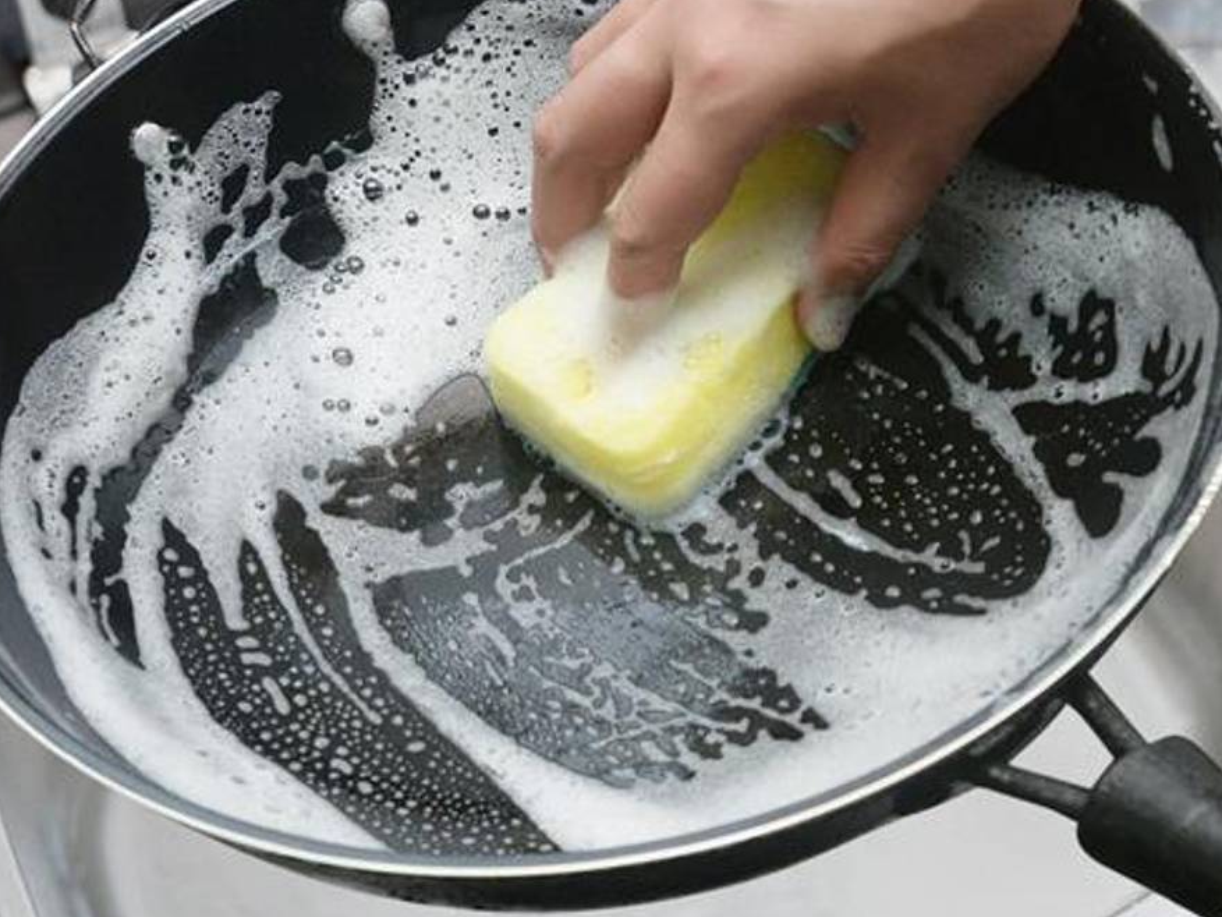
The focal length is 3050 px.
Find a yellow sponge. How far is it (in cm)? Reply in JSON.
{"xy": [676, 349], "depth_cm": 70.2}
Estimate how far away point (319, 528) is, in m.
0.73
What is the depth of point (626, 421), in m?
0.70
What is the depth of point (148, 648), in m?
0.70
